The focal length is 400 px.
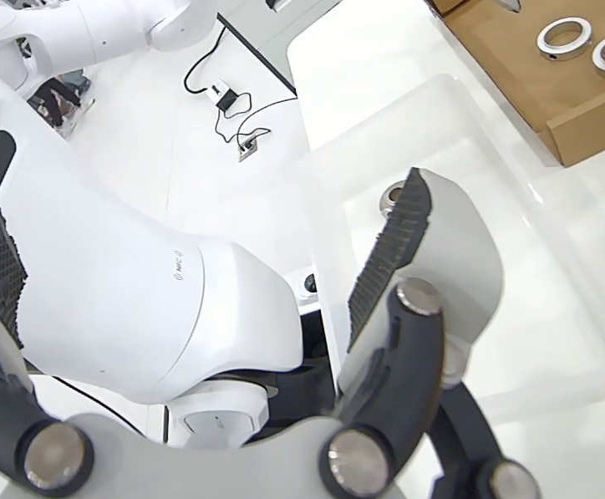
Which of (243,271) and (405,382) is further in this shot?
(243,271)

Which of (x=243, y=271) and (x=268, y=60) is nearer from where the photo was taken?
(x=243, y=271)

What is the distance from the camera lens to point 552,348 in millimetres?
377

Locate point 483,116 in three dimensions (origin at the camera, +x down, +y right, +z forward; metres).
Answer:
(-0.151, 0.204, 0.484)

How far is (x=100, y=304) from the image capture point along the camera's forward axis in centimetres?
37.2

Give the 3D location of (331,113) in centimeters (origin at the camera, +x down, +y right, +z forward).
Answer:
(-21.7, 4.4, 64.6)

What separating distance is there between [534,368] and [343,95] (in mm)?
450

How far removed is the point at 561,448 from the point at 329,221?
0.978 feet

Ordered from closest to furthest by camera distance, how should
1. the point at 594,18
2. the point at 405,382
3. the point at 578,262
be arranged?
1. the point at 405,382
2. the point at 578,262
3. the point at 594,18

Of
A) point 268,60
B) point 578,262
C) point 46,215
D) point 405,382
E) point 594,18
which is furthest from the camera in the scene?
point 268,60

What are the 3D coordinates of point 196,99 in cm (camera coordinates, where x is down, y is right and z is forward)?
(-93.2, -66.7, 236.8)

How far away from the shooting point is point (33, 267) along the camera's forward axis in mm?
310

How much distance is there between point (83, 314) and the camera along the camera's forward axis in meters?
0.360

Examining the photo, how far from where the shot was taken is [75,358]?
37.6cm

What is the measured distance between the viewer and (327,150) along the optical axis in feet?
1.574

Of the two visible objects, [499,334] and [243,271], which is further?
[243,271]

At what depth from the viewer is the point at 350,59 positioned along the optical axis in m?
0.667

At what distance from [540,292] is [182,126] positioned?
7.588 ft

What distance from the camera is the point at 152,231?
453 millimetres

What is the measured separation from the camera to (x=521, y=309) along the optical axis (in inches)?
15.73

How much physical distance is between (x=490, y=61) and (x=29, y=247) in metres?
0.549

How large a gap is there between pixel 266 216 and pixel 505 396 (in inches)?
49.56

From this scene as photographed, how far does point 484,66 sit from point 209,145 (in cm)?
173.6
